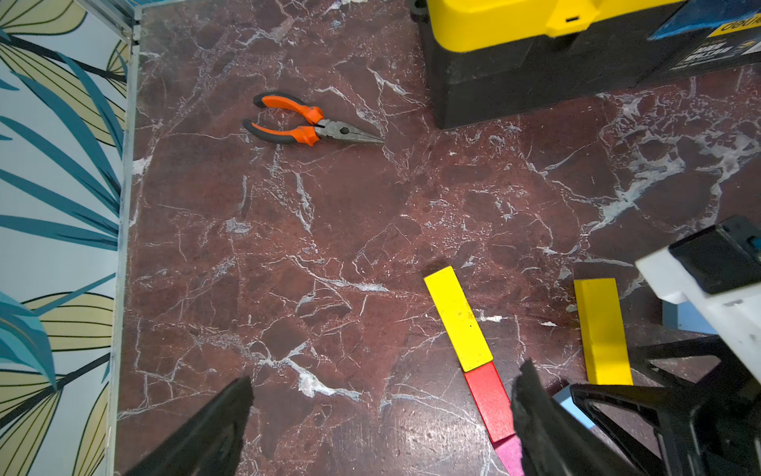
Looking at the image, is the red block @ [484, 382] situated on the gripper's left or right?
right

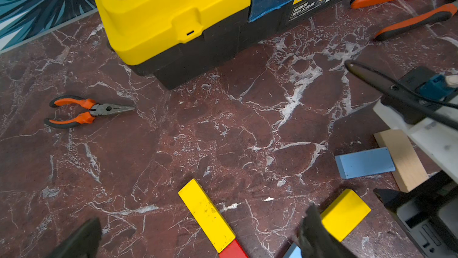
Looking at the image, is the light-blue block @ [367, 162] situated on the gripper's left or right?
right

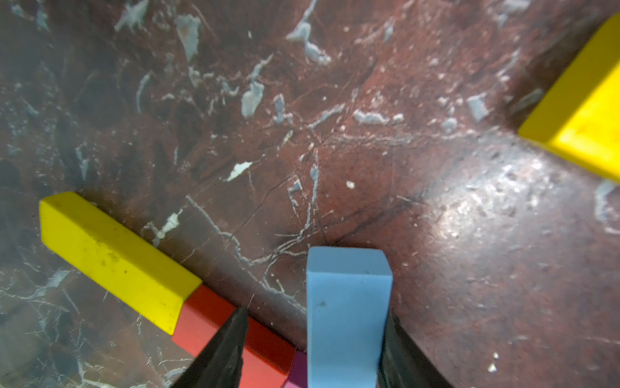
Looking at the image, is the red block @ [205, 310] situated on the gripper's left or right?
left

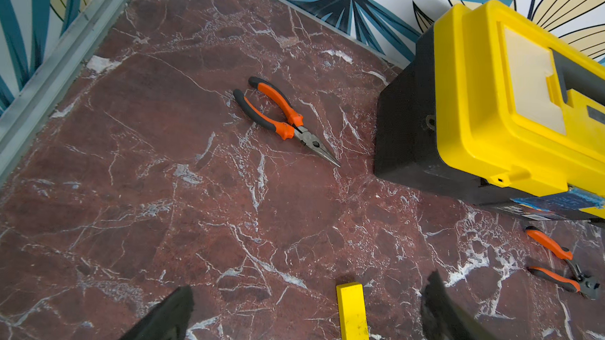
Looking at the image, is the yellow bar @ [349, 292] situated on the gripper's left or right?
right

